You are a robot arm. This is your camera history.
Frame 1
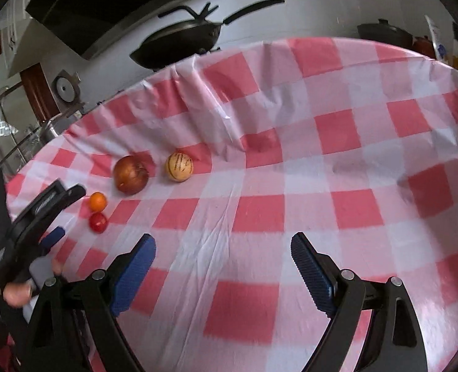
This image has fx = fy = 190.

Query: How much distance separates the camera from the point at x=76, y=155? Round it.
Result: 33 cm
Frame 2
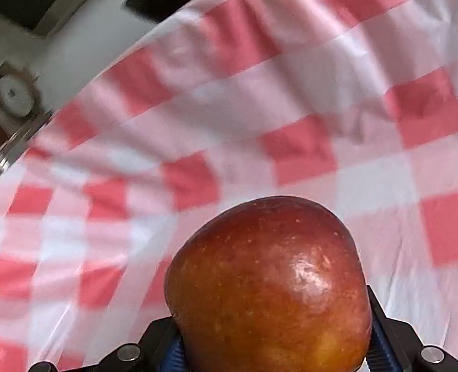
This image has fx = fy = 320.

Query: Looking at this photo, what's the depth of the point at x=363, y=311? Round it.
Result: 8 cm
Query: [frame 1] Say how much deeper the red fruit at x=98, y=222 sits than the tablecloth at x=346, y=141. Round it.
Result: 3 cm
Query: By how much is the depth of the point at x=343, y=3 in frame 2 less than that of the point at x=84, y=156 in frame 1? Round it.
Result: 16 cm
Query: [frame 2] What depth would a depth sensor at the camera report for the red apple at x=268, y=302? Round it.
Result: 7 cm
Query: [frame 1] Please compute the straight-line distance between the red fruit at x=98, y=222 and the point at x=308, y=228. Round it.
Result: 30 cm
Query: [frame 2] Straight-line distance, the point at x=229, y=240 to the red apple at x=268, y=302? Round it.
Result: 2 cm
